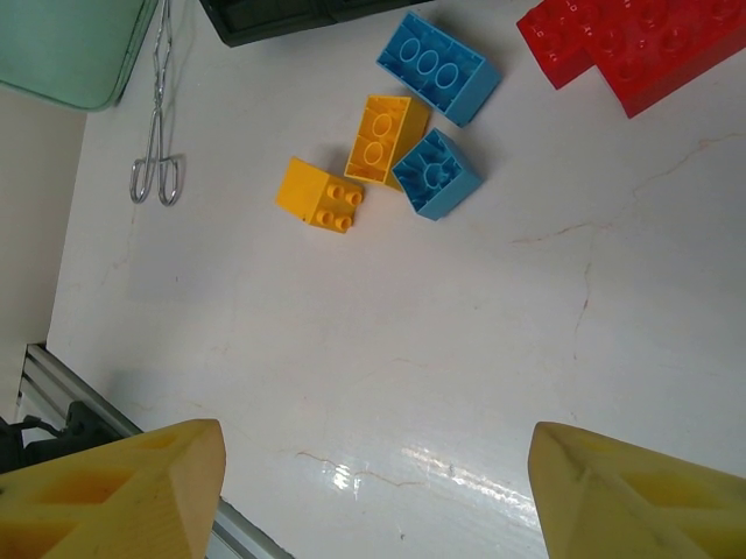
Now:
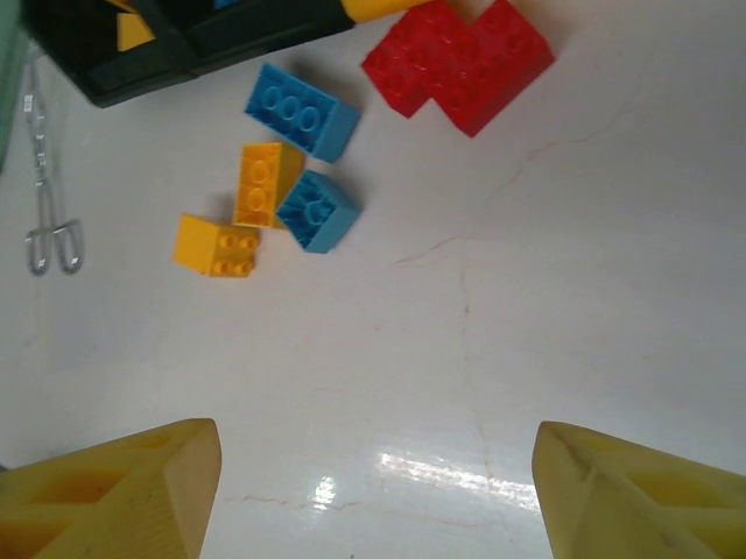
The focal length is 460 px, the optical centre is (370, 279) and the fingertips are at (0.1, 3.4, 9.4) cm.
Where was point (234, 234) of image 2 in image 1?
[343, 186]
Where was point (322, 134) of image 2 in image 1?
[458, 93]
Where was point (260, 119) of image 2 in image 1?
[393, 71]
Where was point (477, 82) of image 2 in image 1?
[659, 51]
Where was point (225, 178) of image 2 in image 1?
[339, 131]
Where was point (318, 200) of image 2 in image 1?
[439, 163]
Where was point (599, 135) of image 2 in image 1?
out of view
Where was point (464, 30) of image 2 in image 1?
out of view
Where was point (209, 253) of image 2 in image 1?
[314, 200]
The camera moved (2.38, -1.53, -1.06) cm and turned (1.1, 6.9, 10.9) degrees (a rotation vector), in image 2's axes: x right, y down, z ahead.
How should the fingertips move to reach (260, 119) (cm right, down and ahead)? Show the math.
In image 1: (393, 71)
Lens distortion: small
With the camera's turn undone = (393, 71) rotated by (-1.1, -6.9, -10.9) degrees = (299, 85)
Parallax in x = 299 − 260 = 39 px
Pixels from centre = 299 − 370 = -71 px
Depth = (focal length × move right − pixels from centre × move ahead) ÷ parallax = (460 × 2.38 − (-71) × (-1.06)) ÷ 39 = (1094.8 − 75.26) ÷ 39 = 1019.54 ÷ 39 = 26.1 cm
Right of the camera = (x − centre x) × depth ÷ focal length = (260 − 370) × 26.1 ÷ 460 = -6.2 cm
Down from the camera = (y − centre y) × depth ÷ focal length = (119 − 279) × 26.1 ÷ 460 = -9.1 cm
Offset = (right, down, depth) − fingertips = (-6.2, -9.1, 26.1) − (0.1, 3.4, 9.4) = (-6.3, -12.5, 16.7) cm
Between the fingers? no
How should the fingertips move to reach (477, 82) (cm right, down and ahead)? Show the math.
In image 1: (659, 51)
Lens distortion: small
With the camera's turn undone = (659, 51) rotated by (-1.1, -6.9, -10.9) degrees = (542, 33)
Parallax in x = 542 − 477 = 65 px
Pixels from centre = 542 − 370 = 172 px
Depth = (focal length × move right − pixels from centre × move ahead) ÷ parallax = (460 × 2.38 − 172 × (-1.06)) ÷ 65 = (1094.8 − (-182.32)) ÷ 65 = 1277.12 ÷ 65 = 19.6 cm
Right of the camera ≈ 4.6 cm
Down from the camera ≈ -8.5 cm
Offset = (right, down, depth) − fingertips = (4.6, -8.5, 19.6) − (0.1, 3.4, 9.4) = (4.5, -11.9, 10.2) cm
Between the fingers? no
